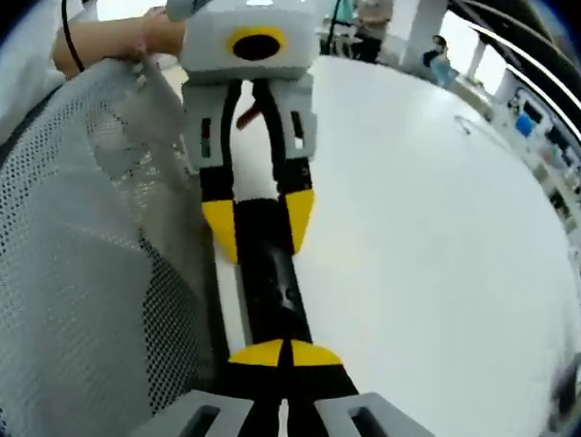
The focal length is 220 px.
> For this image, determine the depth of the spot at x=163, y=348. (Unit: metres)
Somewhere near 0.116 metres.
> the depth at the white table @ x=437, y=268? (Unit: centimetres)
Approximately 17.6 centimetres.
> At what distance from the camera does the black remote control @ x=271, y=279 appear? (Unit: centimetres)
Depth: 13.4 centimetres.
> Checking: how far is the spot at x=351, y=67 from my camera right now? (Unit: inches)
Roughly 21.7 inches from the viewpoint.
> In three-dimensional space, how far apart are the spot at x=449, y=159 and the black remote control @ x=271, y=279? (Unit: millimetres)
That's roughly 366 millimetres.
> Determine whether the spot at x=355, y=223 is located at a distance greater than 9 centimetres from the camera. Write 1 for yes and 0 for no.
1
